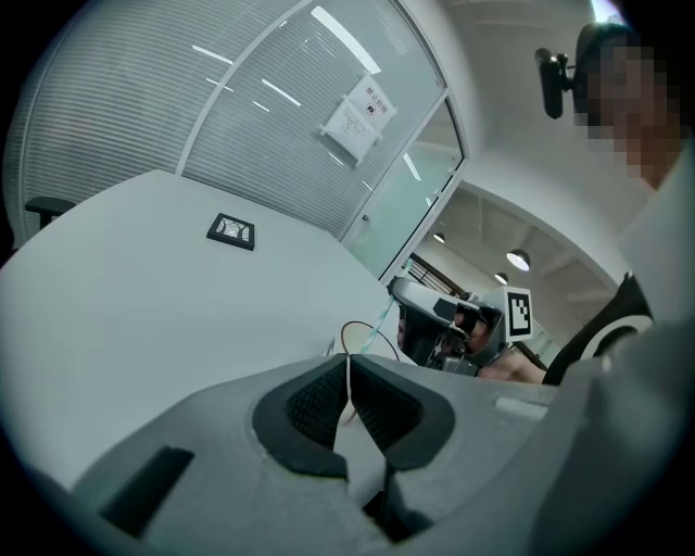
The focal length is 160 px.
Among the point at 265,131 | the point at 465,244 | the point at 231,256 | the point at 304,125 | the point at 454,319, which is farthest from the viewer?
the point at 465,244

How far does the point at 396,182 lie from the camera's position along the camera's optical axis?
197.9 cm

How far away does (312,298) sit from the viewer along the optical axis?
351 mm

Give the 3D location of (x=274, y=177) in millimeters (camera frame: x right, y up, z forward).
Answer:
(-382, 512, 735)

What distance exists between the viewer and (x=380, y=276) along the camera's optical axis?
6.901 feet

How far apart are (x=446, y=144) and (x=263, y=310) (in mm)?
2330

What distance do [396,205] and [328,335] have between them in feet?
6.960

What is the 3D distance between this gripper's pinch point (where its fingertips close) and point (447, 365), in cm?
14.1

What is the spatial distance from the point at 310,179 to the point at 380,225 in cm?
146.6

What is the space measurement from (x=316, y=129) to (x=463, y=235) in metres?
5.582

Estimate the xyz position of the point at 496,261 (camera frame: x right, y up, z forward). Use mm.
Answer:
(4772, 469, 4174)

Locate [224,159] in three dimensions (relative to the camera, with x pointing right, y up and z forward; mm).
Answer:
(-562, 533, 545)

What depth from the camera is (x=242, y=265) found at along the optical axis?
0.300 metres

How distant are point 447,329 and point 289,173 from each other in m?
0.955

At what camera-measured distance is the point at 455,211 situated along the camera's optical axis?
4.395 metres

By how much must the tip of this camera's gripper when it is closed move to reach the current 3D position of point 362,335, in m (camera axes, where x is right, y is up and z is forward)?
(0.010, -0.020, 0.086)

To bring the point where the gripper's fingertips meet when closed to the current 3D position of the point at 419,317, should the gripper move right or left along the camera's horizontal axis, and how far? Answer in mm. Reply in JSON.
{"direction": "right", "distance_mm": 88}

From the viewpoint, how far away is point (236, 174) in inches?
24.38

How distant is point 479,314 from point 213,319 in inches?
13.23

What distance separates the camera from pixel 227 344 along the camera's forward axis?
16.5cm

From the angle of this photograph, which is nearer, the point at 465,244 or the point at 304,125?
the point at 304,125

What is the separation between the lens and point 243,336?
189 millimetres

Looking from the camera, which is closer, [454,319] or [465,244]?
[454,319]

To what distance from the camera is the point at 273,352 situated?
0.197m

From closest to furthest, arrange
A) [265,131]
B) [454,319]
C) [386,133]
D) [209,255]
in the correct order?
[454,319], [209,255], [265,131], [386,133]

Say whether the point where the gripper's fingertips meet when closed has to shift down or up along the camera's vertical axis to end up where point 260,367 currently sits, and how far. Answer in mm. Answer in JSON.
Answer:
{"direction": "down", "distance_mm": 58}

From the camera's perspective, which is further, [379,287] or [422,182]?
[422,182]
